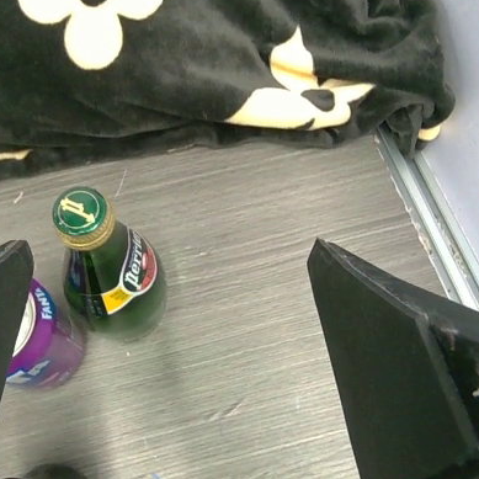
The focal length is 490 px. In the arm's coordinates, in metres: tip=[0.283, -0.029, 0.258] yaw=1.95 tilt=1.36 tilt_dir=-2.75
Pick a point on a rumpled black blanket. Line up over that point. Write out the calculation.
Rumpled black blanket: at (96, 53)
Spot straight below the gripper: (183, 369)
Error right in the picture ≈ -0.060 m
Error up in the picture ≈ 0.201 m
Picture right, in the arm's axes = (cos(yaw), sin(yaw)) = (cos(1.95), sin(1.95)) = (-0.370, 0.929)
Picture up, in the arm's axes = (-sin(yaw), cos(yaw)) = (-0.929, -0.370)
Move = error right × picture right + error up × picture up = -0.060 × (-0.370, 0.929) + 0.201 × (-0.929, -0.370) = (-0.165, -0.130) m
Goal = tip + move = (0.283, -0.029) + (-0.165, -0.130) = (0.118, -0.159) m
Length of the move = √((-0.165)² + (-0.130)²) = 0.210 m
Lined up before the move (within 0.02 m)? 0.210 ≥ 0.02, so no
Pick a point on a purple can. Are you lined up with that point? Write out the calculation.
Purple can: at (49, 346)
Spot straight below the gripper: (183, 369)
Error right in the picture ≈ -0.078 m
Error up in the picture ≈ 0.000 m
Picture right, in the arm's axes = (cos(yaw), sin(yaw)) = (cos(1.95), sin(1.95)) = (-0.370, 0.929)
Picture up, in the arm's axes = (-sin(yaw), cos(yaw)) = (-0.929, -0.370)
Move = error right × picture right + error up × picture up = -0.078 × (-0.370, 0.929) + 0.000 × (-0.929, -0.370) = (0.029, -0.072) m
Goal = tip + move = (0.283, -0.029) + (0.029, -0.072) = (0.312, -0.101) m
Length of the move = √(0.029² + (-0.072)²) = 0.078 m
Lined up (within 0.02 m)? 0.078 ≥ 0.02, so no
